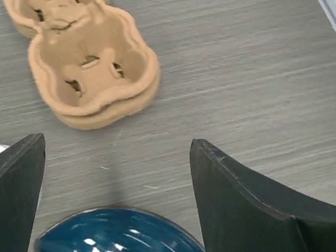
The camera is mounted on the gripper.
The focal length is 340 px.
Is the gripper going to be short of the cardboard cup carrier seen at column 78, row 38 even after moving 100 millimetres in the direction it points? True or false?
True.
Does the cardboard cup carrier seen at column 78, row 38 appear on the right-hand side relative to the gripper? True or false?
False.
